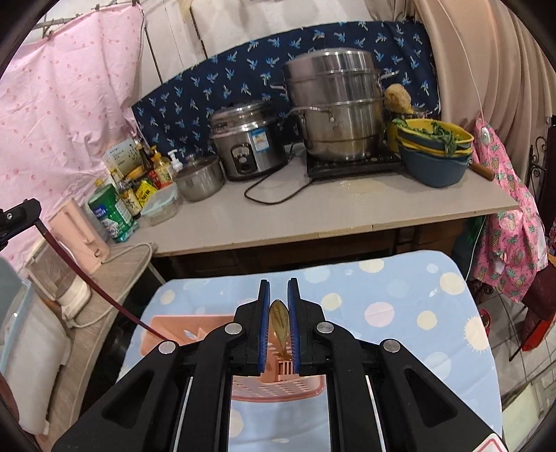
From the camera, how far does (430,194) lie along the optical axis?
0.439 metres

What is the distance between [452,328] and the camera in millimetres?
223

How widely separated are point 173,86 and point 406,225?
106.4cm

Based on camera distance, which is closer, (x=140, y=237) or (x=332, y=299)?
(x=332, y=299)

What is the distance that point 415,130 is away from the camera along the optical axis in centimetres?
40.2

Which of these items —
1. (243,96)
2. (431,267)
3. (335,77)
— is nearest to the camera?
(431,267)

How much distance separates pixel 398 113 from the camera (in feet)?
1.794

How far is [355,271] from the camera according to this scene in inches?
14.71

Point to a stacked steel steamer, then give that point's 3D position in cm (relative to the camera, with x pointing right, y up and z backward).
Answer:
[334, 104], at (13.4, 31.6, -44.9)

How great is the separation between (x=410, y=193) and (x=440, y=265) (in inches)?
8.59

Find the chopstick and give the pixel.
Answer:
[87,278]

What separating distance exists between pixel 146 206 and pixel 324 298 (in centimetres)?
68.4

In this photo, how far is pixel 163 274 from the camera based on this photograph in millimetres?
625

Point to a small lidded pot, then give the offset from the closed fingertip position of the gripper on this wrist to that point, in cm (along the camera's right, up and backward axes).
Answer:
[200, 179], offset (-26.8, 21.9, -55.0)

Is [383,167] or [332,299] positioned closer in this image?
[332,299]

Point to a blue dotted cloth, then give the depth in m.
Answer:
(382, 296), 0.316 m

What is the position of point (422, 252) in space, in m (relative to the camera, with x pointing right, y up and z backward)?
(0.280, -0.037, -0.356)

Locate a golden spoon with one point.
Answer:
[279,320]

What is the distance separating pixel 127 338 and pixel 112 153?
814 mm

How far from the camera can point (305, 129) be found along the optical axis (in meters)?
0.565

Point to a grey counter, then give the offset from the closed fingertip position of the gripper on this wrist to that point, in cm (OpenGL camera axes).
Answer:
(313,212), offset (7.8, 8.5, -36.9)

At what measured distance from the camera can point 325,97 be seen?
0.450 metres

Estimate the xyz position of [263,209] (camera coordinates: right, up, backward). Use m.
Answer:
(-0.042, 0.063, -0.563)
